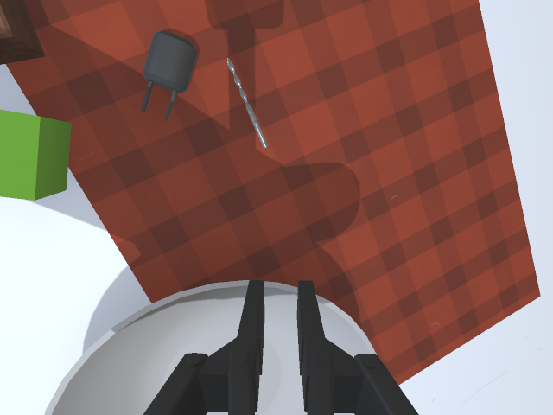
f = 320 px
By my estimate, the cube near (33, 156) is 14 centimeters from the camera.
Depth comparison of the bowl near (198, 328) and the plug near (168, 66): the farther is the bowl.
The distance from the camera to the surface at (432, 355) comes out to 27 centimeters.
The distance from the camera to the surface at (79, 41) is 17 centimeters.
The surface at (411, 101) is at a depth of 22 centimeters.
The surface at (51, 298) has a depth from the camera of 19 centimeters.
